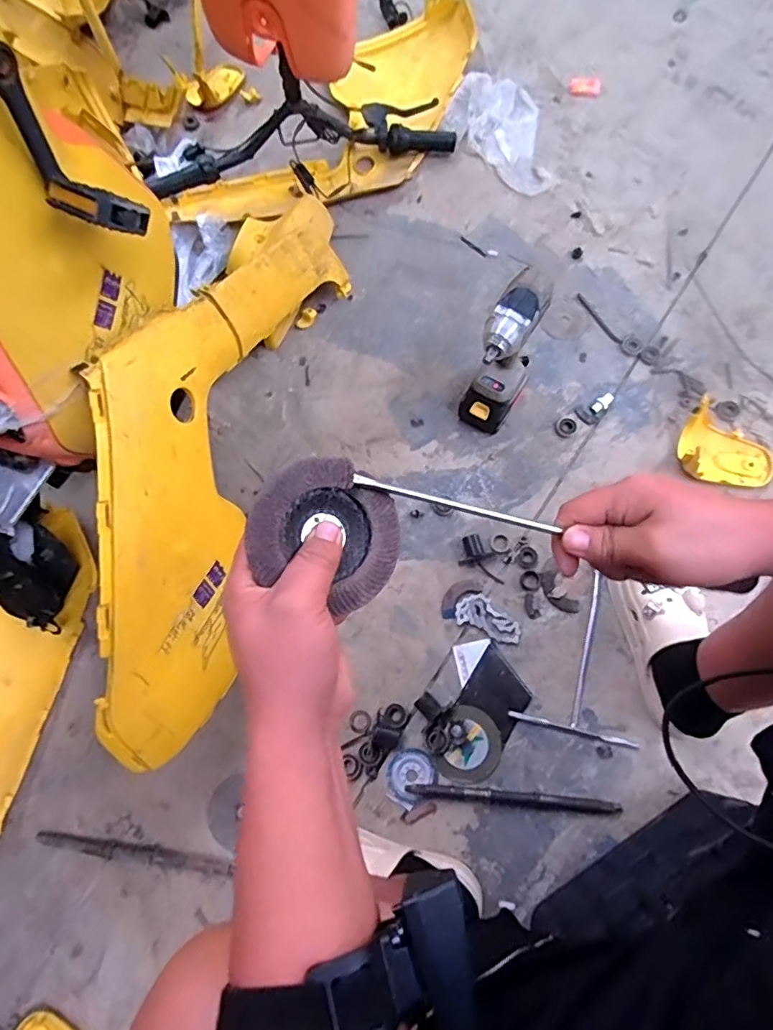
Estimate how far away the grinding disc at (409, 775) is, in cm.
77.6
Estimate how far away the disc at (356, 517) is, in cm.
33.0
